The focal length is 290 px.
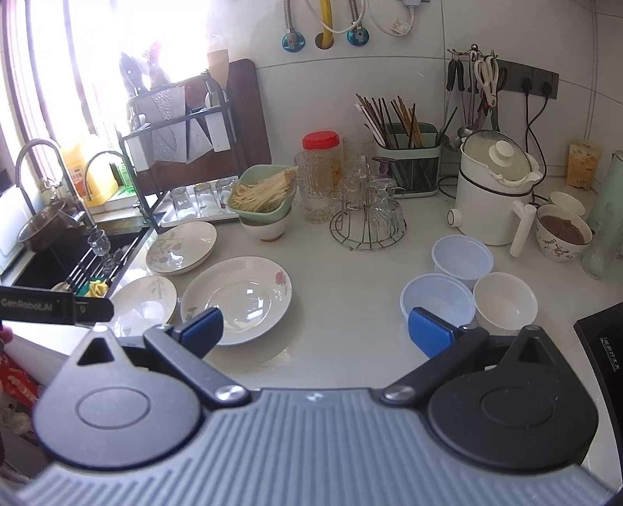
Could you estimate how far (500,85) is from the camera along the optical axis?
1.726 ft

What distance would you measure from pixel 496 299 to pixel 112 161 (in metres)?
1.266

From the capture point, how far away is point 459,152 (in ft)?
2.299

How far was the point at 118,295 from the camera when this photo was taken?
0.499m

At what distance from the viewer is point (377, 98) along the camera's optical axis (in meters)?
0.670

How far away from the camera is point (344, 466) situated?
3.5cm

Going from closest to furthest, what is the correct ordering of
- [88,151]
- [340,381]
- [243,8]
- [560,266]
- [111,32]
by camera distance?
[340,381]
[560,266]
[243,8]
[111,32]
[88,151]

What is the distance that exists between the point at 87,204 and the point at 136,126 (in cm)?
55.7

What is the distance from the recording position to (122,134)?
21.68 inches

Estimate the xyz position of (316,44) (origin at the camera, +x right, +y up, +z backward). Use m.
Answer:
(0.004, 0.477, -0.593)

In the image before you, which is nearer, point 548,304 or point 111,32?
point 548,304

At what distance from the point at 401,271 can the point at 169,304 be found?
0.447 metres

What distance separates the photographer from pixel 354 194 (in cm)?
62.6

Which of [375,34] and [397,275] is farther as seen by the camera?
[375,34]

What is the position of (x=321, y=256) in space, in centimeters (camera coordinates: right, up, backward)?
(1.2, -3.7, -58.1)

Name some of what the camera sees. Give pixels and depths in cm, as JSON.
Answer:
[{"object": "white bowl", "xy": [505, 304], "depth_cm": 41.4}, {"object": "white kettle", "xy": [495, 195], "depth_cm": 46.7}, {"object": "chopstick holder", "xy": [407, 171], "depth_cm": 68.0}]

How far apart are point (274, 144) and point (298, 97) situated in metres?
0.147

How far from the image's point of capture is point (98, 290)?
645 mm
